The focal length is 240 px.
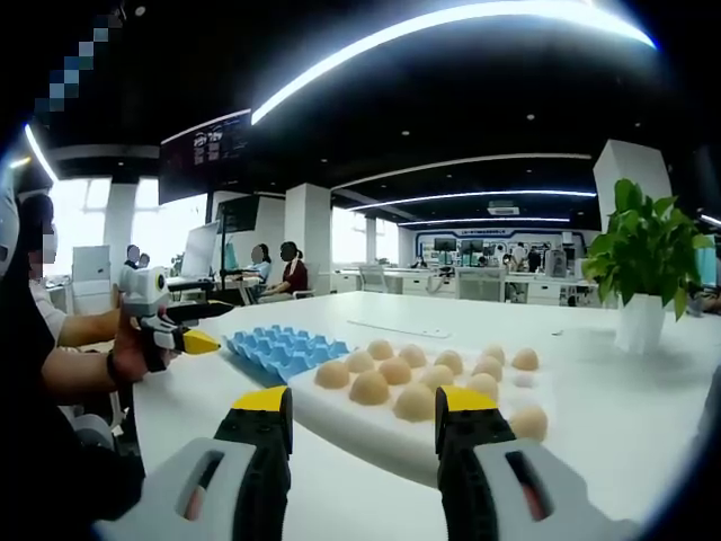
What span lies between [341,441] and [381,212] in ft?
19.127

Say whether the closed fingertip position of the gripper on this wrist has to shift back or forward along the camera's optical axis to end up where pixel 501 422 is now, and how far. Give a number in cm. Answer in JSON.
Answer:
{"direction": "back", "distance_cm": 5.9}

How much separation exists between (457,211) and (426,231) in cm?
99.6

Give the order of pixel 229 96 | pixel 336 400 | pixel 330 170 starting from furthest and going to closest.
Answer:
pixel 330 170 > pixel 229 96 > pixel 336 400

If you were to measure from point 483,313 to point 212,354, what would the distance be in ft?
2.615

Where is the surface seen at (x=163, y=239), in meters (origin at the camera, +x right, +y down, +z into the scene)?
(-3.648, -0.727, 3.140)

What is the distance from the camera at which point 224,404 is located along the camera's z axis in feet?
0.757

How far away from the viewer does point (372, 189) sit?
5.017 metres

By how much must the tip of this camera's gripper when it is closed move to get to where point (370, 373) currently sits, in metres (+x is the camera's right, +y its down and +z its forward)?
(-0.005, 0.044, 0.108)

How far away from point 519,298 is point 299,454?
276.3 cm

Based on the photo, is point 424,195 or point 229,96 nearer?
point 229,96

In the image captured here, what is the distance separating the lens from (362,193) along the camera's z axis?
17.176 ft

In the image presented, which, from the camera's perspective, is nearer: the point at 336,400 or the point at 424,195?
the point at 336,400

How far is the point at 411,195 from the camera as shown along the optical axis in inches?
205.28

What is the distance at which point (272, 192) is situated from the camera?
15.640ft

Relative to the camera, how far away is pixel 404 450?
157mm

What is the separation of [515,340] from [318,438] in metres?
0.465

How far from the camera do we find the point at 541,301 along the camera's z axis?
6.656 feet

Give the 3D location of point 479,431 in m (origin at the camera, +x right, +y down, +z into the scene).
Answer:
(0.043, 0.056, 0.067)

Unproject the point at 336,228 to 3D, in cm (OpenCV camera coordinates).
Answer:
(-66.6, -122.5, 557.9)

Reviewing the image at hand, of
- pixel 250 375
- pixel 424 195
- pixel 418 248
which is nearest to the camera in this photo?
pixel 250 375

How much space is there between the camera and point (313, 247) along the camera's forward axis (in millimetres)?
4668

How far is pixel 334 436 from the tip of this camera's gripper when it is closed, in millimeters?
128

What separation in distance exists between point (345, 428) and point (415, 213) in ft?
19.445

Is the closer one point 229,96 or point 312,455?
point 312,455

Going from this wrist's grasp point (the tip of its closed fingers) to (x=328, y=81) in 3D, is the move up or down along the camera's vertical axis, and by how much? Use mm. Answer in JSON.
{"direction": "up", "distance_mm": 2031}

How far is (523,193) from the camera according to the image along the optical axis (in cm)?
393.9
